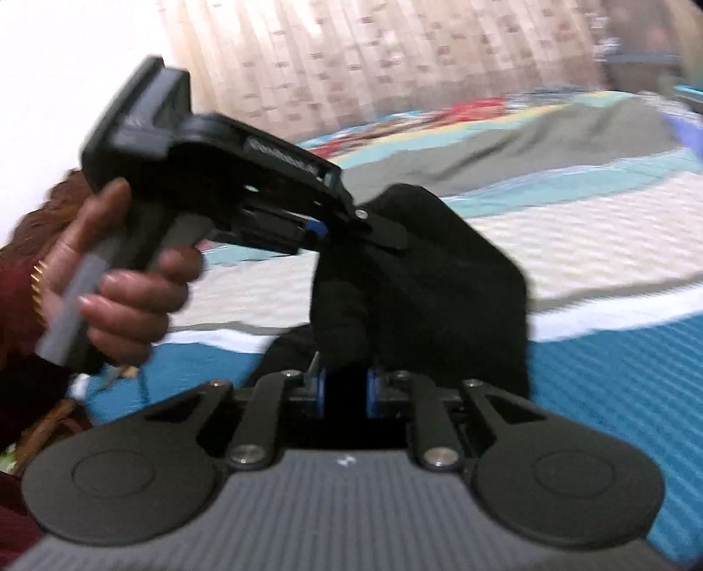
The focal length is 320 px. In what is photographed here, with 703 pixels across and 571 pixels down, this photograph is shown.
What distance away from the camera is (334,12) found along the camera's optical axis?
1187mm

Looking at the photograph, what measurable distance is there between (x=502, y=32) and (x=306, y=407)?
4.944 feet

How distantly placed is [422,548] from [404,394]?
0.189 feet

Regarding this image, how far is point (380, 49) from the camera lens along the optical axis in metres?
1.229

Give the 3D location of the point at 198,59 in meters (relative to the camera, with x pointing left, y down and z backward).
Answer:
(0.839, -1.299, -1.437)

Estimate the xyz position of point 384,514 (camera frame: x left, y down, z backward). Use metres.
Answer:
(-0.006, 0.036, -0.042)

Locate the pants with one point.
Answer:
(440, 281)

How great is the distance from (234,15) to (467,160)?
1791mm

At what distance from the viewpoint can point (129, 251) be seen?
137 mm

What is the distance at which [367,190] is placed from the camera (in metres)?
0.724

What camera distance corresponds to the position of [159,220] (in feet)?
0.466

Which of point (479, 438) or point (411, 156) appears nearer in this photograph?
point (479, 438)

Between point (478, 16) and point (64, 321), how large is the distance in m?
1.547

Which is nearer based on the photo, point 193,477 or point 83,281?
point 193,477

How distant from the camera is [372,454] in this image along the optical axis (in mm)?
57

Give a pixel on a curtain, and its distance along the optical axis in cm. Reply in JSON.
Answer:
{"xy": [396, 66], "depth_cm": 125.5}

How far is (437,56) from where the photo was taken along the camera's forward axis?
114.0 cm

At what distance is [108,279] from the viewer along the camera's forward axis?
0.424 feet

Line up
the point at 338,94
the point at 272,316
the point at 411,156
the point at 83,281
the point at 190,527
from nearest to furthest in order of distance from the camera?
1. the point at 190,527
2. the point at 83,281
3. the point at 272,316
4. the point at 411,156
5. the point at 338,94
